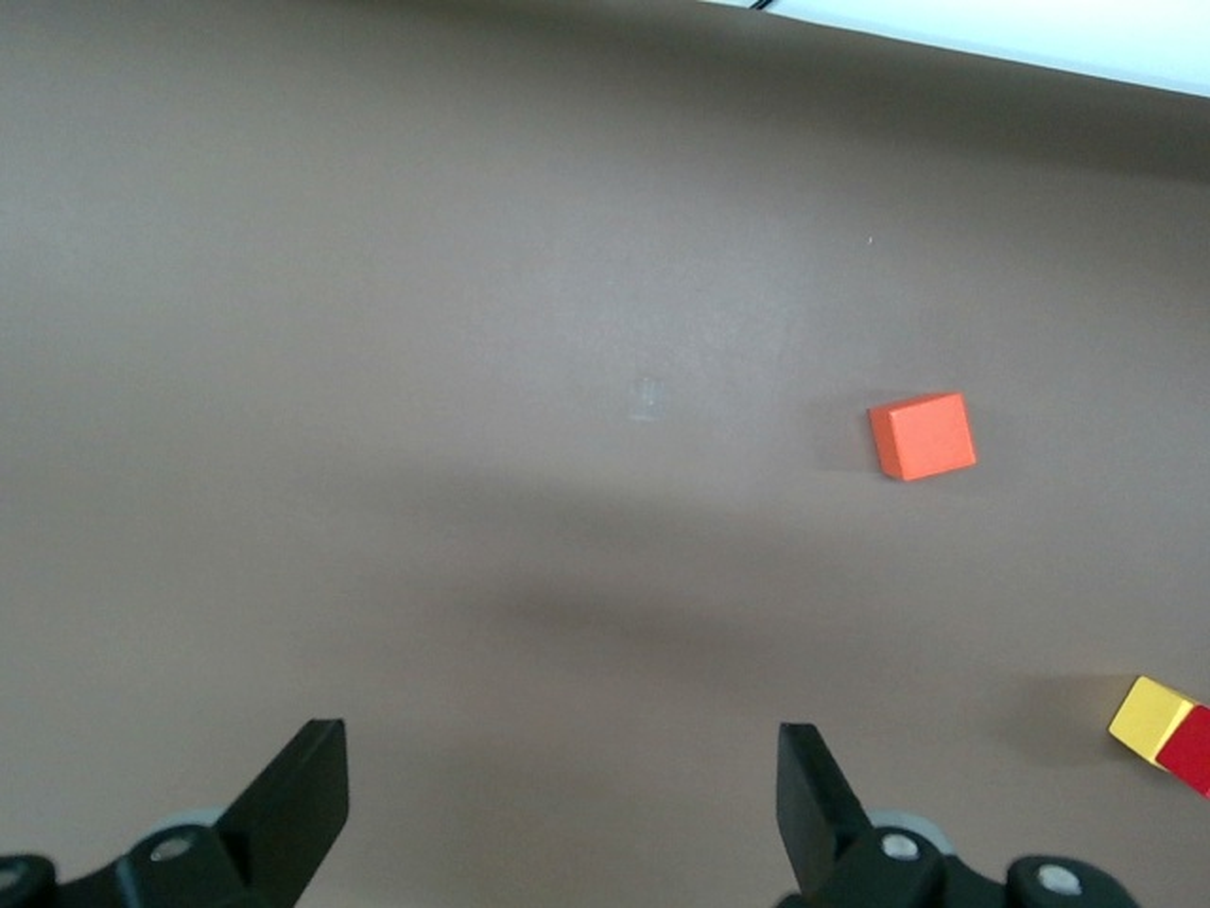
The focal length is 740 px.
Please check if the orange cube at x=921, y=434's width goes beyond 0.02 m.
Yes
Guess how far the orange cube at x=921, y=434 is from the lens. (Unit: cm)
The orange cube at x=921, y=434 sits 48.7 cm from the camera.
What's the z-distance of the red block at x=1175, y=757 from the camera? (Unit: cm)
Looking through the camera, the red block at x=1175, y=757 is about 49.6 cm away.
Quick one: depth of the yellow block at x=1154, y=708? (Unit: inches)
The depth of the yellow block at x=1154, y=708 is 20.3 in.
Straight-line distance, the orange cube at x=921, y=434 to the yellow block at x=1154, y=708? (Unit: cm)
From the orange cube at x=921, y=434 to the yellow block at x=1154, y=708 it is 26.6 cm.
